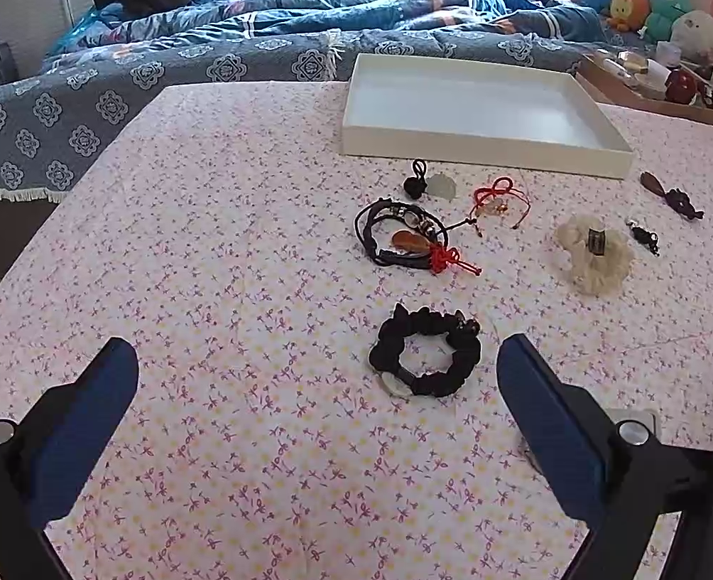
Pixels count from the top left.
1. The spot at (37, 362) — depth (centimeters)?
25.4 cm
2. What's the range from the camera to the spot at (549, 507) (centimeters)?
20.8 cm
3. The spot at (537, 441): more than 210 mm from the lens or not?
no
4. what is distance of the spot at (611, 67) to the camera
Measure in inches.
26.5 in
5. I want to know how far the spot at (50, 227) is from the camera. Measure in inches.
13.9 in
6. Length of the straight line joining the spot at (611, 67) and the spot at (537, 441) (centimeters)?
86.6 cm
